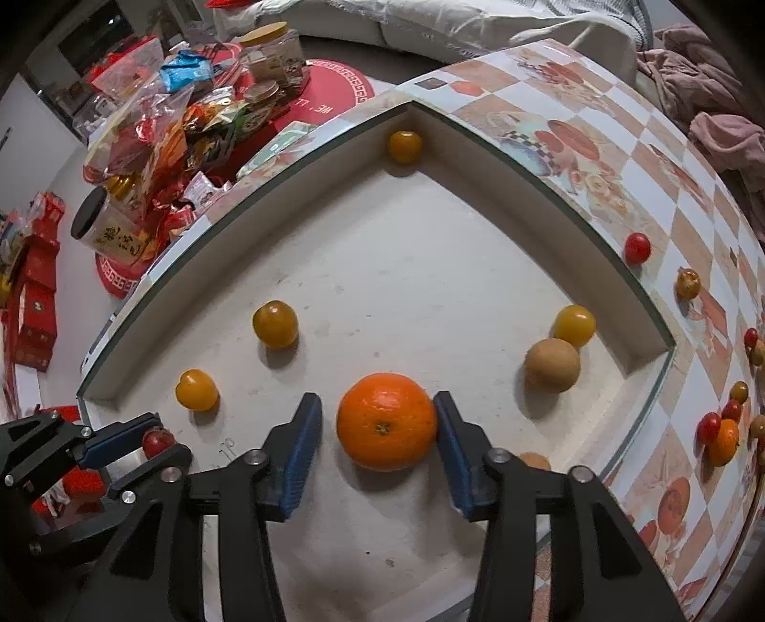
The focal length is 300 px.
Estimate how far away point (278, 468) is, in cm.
7.4
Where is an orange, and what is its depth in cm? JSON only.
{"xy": [386, 421], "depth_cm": 9.7}
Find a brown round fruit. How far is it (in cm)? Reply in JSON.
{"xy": [552, 365], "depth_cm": 10.7}
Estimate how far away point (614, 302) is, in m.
0.121
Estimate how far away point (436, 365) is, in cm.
13.3
